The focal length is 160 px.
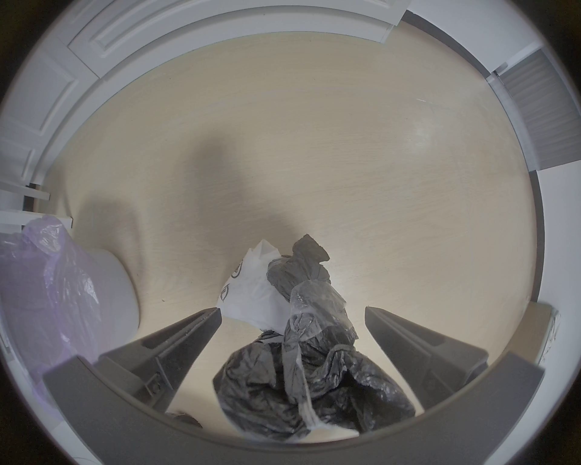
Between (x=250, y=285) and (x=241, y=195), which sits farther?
(x=241, y=195)

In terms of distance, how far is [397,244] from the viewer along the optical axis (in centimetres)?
21.3

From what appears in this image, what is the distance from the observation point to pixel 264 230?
20.2 centimetres

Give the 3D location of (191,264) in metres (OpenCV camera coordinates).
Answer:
(-0.139, 0.044, 0.195)

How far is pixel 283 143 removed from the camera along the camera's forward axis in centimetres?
20.7

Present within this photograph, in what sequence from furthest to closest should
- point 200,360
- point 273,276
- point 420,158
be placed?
point 420,158
point 200,360
point 273,276

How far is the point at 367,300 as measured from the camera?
8.19 inches

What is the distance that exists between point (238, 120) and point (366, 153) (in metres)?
0.205

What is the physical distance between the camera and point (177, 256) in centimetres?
19.5

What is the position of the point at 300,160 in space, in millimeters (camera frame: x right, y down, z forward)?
(13, -101, 208)

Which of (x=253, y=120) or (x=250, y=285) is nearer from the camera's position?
(x=250, y=285)

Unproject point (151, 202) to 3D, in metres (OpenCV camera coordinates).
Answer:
(-0.220, -0.049, 0.194)

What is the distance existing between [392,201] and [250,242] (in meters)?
0.218

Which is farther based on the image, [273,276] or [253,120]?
[253,120]

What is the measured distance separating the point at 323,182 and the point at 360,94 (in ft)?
0.684

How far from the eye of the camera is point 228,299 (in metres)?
0.154

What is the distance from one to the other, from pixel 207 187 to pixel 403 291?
34.0 centimetres

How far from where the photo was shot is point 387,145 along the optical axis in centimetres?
21.8

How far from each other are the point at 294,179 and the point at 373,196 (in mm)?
118

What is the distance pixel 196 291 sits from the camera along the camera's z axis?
7.66 inches

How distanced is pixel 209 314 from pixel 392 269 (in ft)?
0.798

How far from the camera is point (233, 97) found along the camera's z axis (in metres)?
0.205

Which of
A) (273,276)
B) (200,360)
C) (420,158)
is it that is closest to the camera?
(273,276)
